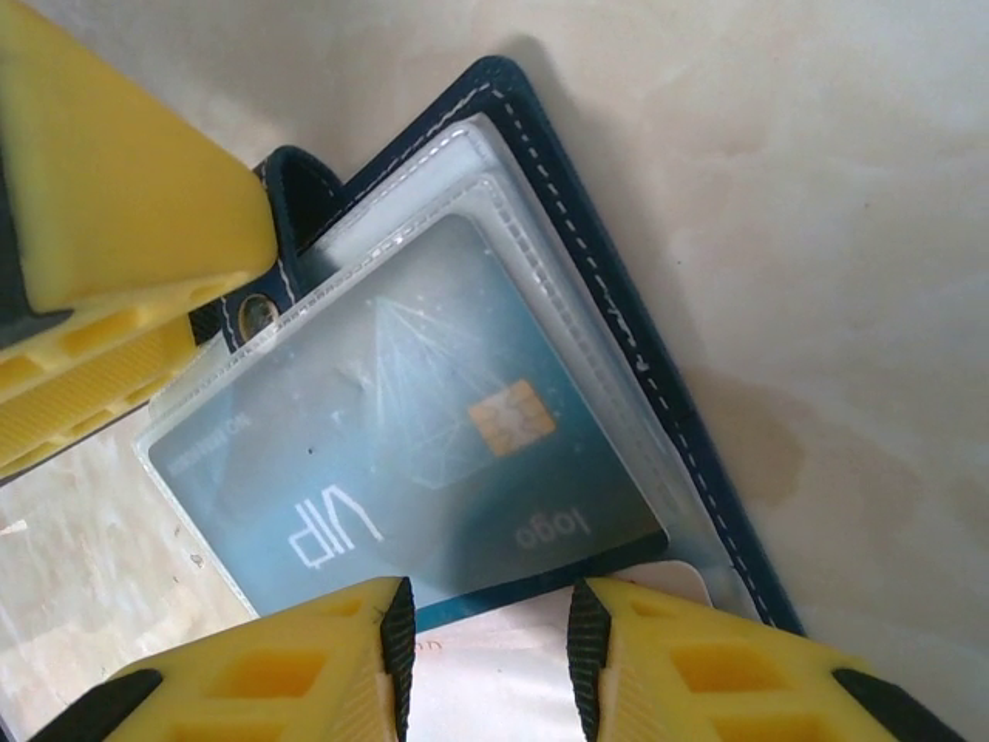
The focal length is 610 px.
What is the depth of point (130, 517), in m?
0.172
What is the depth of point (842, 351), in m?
0.074
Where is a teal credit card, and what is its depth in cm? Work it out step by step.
Position in the image: (413, 433)
Endpoints: (301, 311), (471, 612)
Size in pixels = sqrt((471 - 301)^2 + (612 - 311)^2) = 346 px
Physical size: about 5.6 cm
Depth = focal length * physical size / size in pixels = 610 * 5.6 / 346 = 9.9 cm
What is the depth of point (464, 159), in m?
0.081
